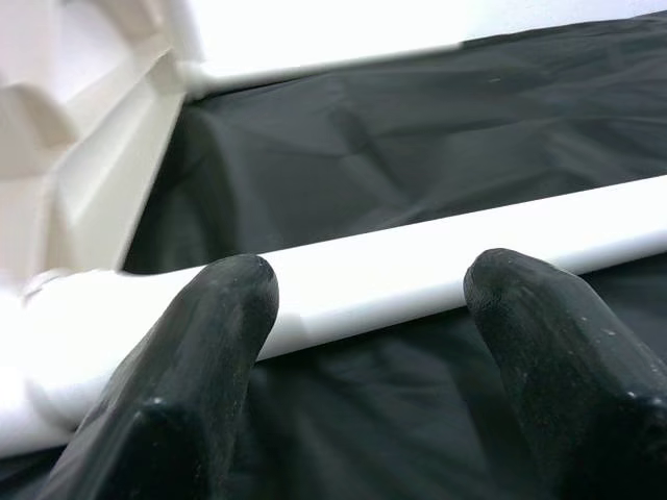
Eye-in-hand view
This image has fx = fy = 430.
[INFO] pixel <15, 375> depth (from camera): 11.9 cm.
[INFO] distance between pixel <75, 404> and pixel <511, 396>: 11.8 cm.
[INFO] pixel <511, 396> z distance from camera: 8.0 cm.
